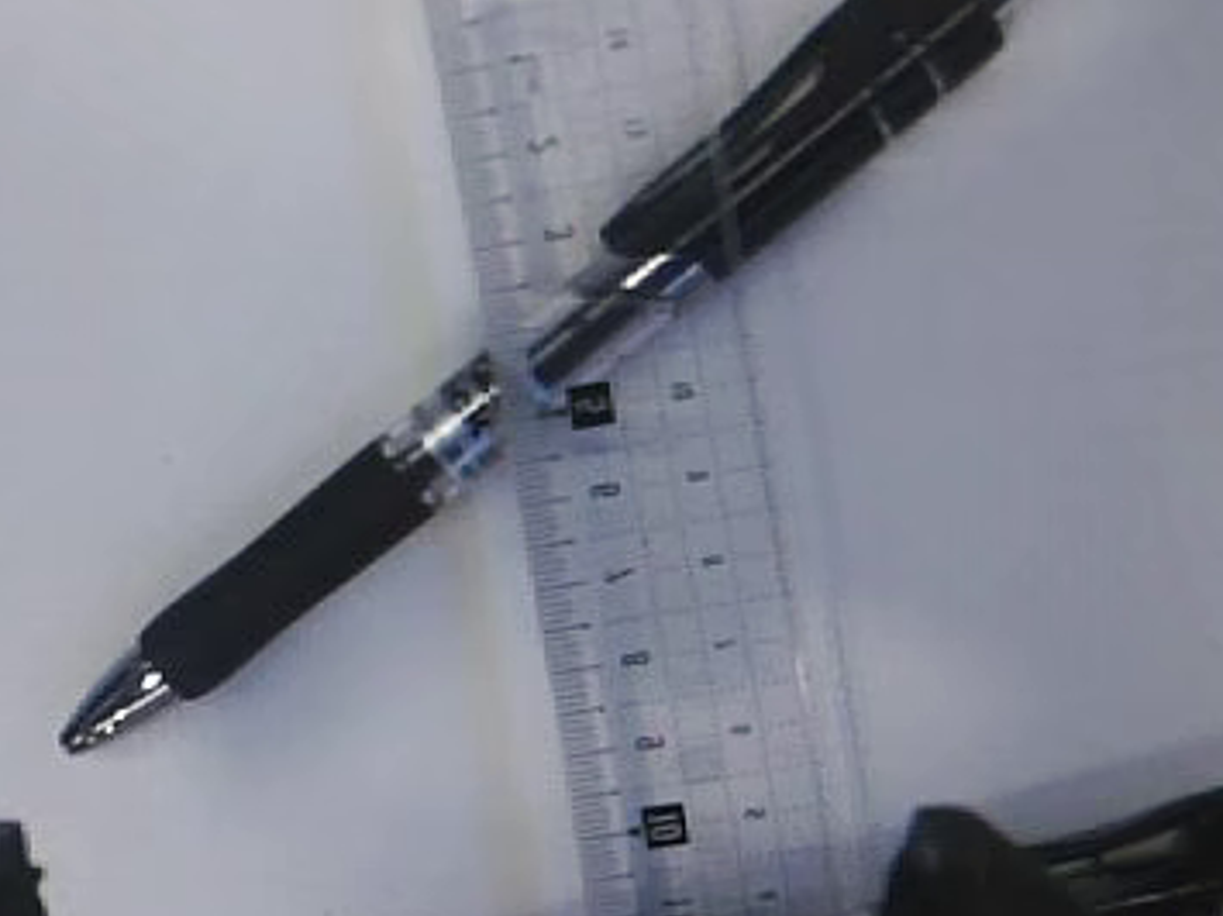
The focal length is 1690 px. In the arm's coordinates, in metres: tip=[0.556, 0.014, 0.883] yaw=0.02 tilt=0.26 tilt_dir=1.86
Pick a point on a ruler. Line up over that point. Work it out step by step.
Ruler: at (580, 25)
Going straight down, the gripper lands at: (489, 590)
Gap right in the picture ≈ 0.011 m
Gap up in the picture ≈ 0.069 m
Picture right, in the arm's axes = (cos(yaw), sin(yaw)) = (cos(0.02), sin(0.02)) = (1.000, 0.020)
Picture up, in the arm's axes = (-sin(yaw), cos(yaw)) = (-0.020, 1.000)
Move = gap right × picture right + gap up × picture up = 0.011 × (1.000, 0.020) + 0.069 × (-0.020, 1.000) = (0.010, 0.069) m
Target = tip + move = (0.556, 0.014) + (0.010, 0.069) = (0.566, 0.083) m
Distance to move = √(0.010² + 0.069²) = 0.070 m
Lined up already (within 0.02 m)? 0.070 ≥ 0.02, so no
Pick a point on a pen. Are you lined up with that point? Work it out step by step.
Pen: at (900, 39)
Going straight down, the gripper lands at: (489, 590)
Gap right in the picture ≈ 0.047 m
Gap up in the picture ≈ 0.065 m
Picture right, in the arm's axes = (cos(yaw), sin(yaw)) = (cos(0.02), sin(0.02)) = (1.000, 0.020)
Picture up, in the arm's axes = (-sin(yaw), cos(yaw)) = (-0.020, 1.000)
Move = gap right × picture right + gap up × picture up = 0.047 × (1.000, 0.020) + 0.065 × (-0.020, 1.000) = (0.046, 0.066) m
Target = tip + move = (0.556, 0.014) + (0.046, 0.066) = (0.602, 0.080) m
Distance to move = √(0.046² + 0.066²) = 0.080 m
Lined up (within 0.02 m)? 0.080 ≥ 0.02, so no
